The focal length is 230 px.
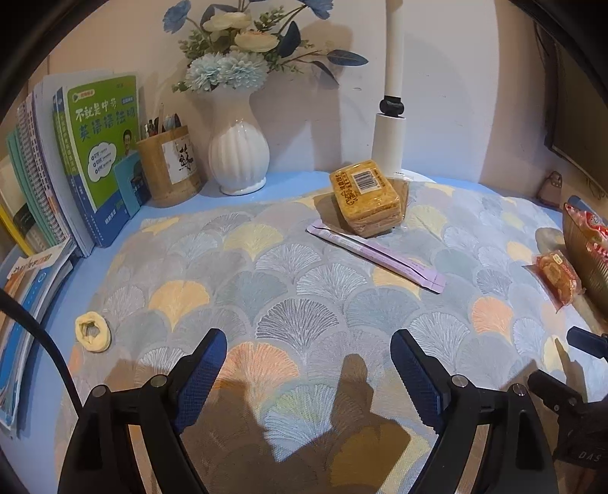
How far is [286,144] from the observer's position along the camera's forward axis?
362mm

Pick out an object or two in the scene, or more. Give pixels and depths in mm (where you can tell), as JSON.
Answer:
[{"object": "yellow wrapped cake pack", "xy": [364, 195], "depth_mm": 209}, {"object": "orange packet", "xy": [556, 275]}, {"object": "cream hair tie", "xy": [92, 331]}, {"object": "bamboo pen holder", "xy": [171, 167], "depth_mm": 293}, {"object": "long lilac stick sachet", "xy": [377, 254], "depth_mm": 204}, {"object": "white lamp post", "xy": [389, 129], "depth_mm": 272}]

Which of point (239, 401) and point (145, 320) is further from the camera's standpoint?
point (145, 320)

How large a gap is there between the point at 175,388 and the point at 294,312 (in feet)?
0.353

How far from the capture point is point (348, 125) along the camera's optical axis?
0.337 meters

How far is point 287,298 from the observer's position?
0.175m

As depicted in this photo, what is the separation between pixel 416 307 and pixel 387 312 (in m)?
0.026

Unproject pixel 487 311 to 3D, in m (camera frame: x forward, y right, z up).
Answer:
(0.153, 0.157, -0.037)

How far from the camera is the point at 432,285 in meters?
0.178

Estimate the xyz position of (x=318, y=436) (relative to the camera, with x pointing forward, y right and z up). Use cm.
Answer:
(10.3, 0.8, -9.2)

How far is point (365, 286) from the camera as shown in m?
0.182

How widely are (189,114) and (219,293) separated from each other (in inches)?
12.97

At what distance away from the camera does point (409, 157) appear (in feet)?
1.212

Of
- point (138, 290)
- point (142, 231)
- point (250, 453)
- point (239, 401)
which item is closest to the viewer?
point (250, 453)

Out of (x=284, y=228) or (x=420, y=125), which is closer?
(x=284, y=228)

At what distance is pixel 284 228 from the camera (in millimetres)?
237

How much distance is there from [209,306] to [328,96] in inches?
13.79

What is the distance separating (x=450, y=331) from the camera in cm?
14.5
